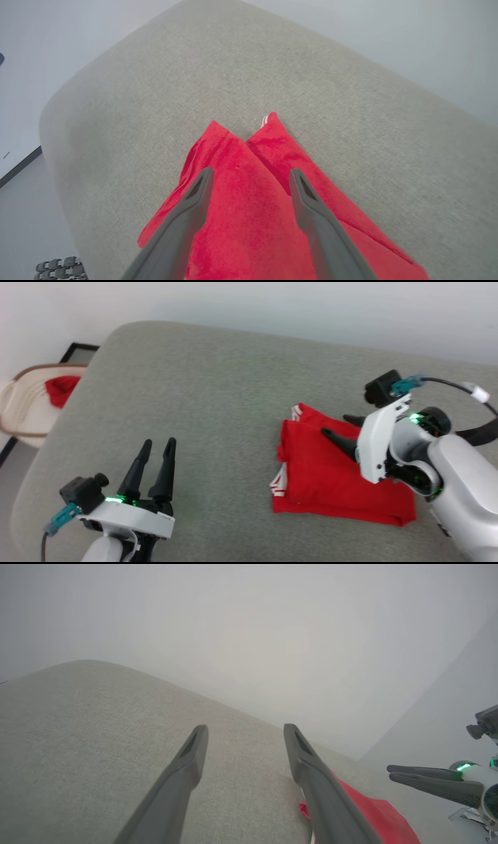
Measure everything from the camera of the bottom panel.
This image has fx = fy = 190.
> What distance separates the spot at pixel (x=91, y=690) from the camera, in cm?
28.8 centimetres
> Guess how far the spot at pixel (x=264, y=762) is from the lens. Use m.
0.289 metres
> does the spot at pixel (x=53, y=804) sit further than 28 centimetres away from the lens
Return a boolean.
false
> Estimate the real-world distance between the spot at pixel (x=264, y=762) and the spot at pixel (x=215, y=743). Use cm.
7.9 centimetres
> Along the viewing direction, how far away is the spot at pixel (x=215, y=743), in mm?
285 millimetres
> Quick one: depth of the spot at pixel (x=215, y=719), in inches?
13.1 inches
